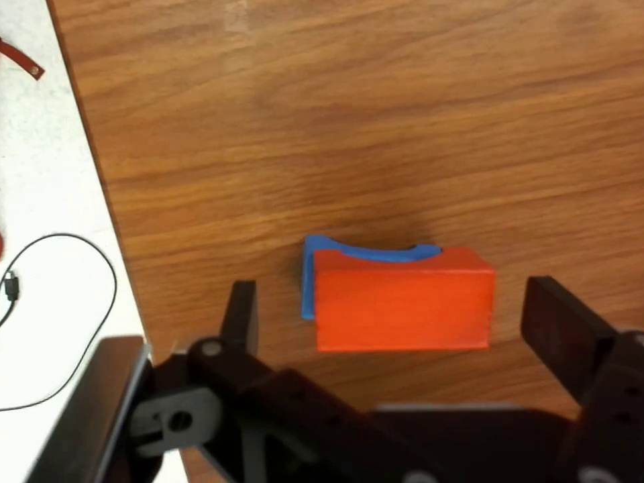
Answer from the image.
What's farther from the viewpoint: pixel (446, 329) or pixel (199, 145)? Pixel (199, 145).
How far off is the spot at (40, 167) from whoever took this picture? Around 35.5 in.
Depth estimate for pixel (575, 69), please. Around 8.3 in.
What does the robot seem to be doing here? Picking up a block
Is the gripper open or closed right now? The gripper is open.
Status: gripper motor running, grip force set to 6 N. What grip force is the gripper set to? 6 N
From this vantage point, how far off is pixel (334, 349)? Around 7.1 in.
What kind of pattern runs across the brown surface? Woodgrain
